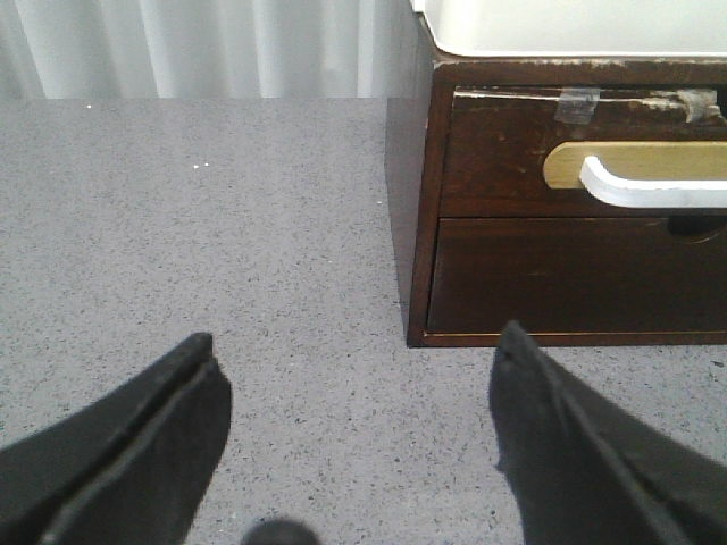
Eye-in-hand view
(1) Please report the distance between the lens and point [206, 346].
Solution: 9.9 cm.
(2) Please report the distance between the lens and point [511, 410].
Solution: 10.4 cm.
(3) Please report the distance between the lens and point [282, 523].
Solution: 30.5 cm.
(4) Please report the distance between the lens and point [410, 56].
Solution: 37.0 cm.
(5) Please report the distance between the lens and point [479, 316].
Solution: 38.5 cm.
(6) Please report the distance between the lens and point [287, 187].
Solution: 57.1 cm.
